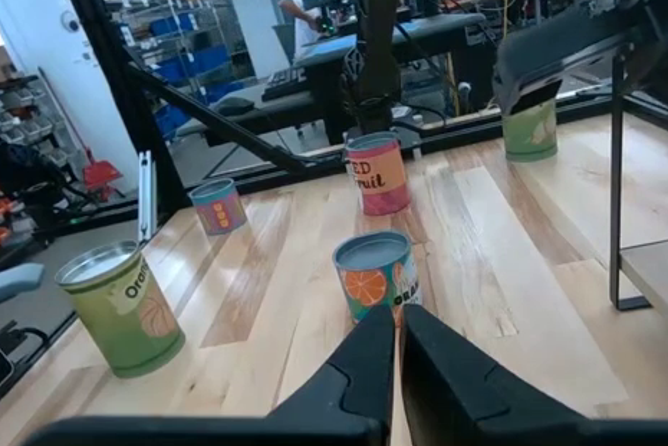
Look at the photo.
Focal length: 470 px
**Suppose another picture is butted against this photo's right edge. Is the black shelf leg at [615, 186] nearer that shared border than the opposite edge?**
yes

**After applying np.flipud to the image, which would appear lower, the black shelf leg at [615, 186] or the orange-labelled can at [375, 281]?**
the black shelf leg

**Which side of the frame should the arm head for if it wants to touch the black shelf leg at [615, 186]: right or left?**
right

